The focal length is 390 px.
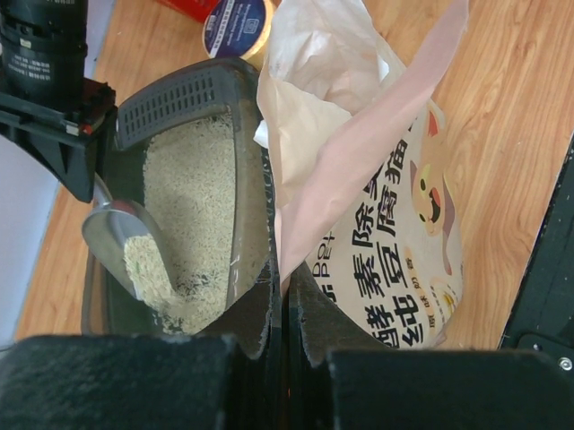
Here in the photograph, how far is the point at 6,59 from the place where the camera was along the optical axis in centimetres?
29.2

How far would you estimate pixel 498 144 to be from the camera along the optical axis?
0.366 m

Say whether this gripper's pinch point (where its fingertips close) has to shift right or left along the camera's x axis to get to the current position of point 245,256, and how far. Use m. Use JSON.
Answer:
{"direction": "left", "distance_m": 0.039}

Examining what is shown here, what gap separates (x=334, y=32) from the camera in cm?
19.2

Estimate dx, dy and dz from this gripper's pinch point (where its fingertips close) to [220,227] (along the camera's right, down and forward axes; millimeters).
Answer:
(-85, -3, 351)

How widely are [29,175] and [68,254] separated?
0.159m

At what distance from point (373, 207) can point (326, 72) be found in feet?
0.234

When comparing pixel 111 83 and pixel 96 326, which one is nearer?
pixel 96 326

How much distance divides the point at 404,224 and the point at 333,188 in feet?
0.368

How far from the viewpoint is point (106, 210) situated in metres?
0.399

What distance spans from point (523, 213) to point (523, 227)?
0.013 meters

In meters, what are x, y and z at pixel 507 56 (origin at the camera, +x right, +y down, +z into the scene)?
(0.213, -0.153, 0.372)

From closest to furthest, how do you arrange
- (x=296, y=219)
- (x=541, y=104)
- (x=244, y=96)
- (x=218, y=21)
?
(x=296, y=219) < (x=541, y=104) < (x=244, y=96) < (x=218, y=21)

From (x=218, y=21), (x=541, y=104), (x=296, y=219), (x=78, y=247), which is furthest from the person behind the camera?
(x=78, y=247)

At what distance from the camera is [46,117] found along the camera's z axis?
0.308 meters

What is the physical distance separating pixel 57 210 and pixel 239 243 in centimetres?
47.9

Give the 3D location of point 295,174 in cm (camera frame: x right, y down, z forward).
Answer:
(0.3, -1.5, 14.8)

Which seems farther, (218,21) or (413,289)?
(218,21)

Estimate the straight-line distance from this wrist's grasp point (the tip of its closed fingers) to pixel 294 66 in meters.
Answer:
0.098

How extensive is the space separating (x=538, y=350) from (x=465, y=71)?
0.890 feet

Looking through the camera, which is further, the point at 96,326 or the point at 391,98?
the point at 96,326

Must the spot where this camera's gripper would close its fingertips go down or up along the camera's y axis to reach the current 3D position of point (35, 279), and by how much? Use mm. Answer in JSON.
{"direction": "down", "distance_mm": 97}

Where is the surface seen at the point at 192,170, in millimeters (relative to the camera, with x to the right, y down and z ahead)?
(-129, -61, 532)

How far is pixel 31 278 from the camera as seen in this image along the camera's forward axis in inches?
27.42

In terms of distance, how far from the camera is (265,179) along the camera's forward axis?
0.403 metres

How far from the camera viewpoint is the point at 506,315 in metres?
0.345

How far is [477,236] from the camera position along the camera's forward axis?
0.365 m
